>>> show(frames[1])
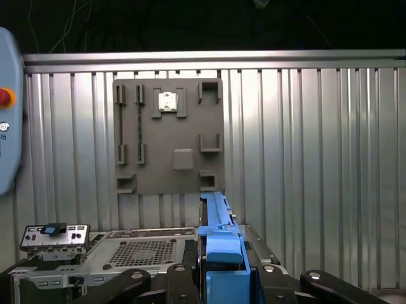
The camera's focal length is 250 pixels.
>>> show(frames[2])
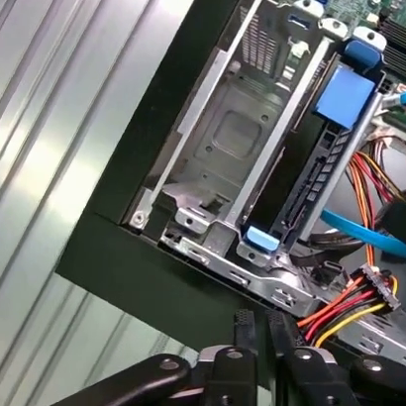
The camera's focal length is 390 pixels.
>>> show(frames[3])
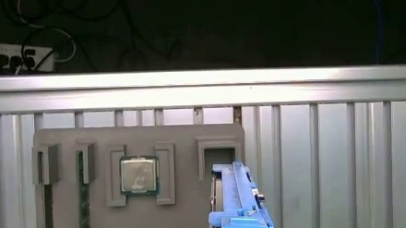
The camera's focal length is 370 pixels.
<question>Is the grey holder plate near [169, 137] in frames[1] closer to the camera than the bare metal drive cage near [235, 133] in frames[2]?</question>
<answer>No</answer>
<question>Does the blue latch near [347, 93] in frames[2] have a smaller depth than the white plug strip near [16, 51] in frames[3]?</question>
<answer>Yes</answer>
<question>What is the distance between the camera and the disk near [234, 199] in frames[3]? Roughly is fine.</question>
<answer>About 0.18 metres</answer>
